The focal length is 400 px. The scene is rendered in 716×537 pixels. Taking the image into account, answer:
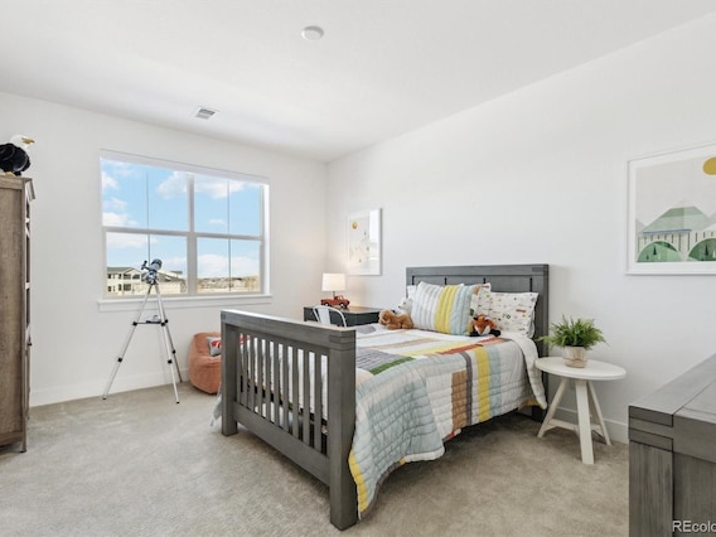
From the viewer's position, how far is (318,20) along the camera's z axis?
2309 millimetres

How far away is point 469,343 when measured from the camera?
269 centimetres

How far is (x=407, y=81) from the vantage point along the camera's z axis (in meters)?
3.05

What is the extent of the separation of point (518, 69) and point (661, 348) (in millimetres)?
2086

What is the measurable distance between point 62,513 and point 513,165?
11.8 feet

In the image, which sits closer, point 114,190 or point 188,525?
point 188,525

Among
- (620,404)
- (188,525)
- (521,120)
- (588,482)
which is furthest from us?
(521,120)

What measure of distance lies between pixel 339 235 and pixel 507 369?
9.54 ft

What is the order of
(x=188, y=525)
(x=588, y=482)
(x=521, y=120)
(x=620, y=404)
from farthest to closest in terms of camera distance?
(x=521, y=120)
(x=620, y=404)
(x=588, y=482)
(x=188, y=525)

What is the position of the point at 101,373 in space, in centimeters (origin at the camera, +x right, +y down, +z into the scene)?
(-232, 95, 359)

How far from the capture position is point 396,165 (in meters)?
4.33

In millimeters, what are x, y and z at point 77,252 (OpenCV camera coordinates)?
(-2484, -138, 3513)

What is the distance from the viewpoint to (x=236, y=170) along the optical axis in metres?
4.48

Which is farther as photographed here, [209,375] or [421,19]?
[209,375]

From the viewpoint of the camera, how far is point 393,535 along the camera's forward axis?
166 cm

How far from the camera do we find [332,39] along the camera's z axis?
98.0 inches

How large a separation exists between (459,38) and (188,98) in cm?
219

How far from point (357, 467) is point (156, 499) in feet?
3.38

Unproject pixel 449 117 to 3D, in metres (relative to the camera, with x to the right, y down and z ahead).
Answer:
(0.85, -1.40, 3.77)

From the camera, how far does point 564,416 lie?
9.80 feet

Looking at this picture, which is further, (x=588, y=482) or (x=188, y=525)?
(x=588, y=482)

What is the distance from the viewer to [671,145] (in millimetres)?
2487

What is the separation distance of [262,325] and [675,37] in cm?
302
